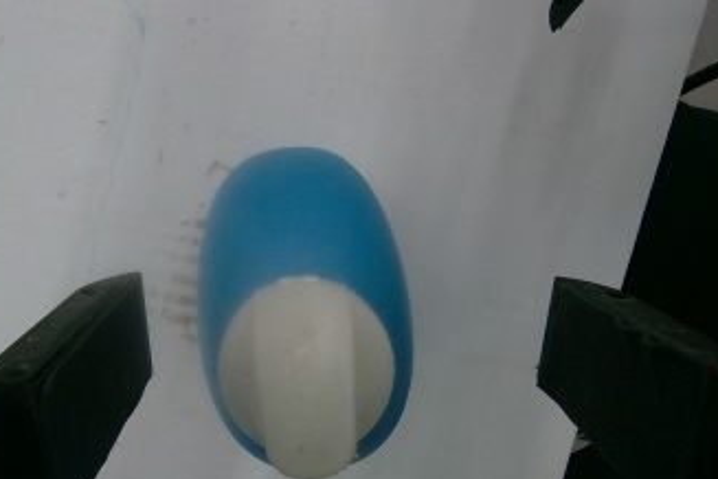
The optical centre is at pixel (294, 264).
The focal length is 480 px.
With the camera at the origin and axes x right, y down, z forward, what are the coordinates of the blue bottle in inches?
(0.1, 0.3, 3.4)

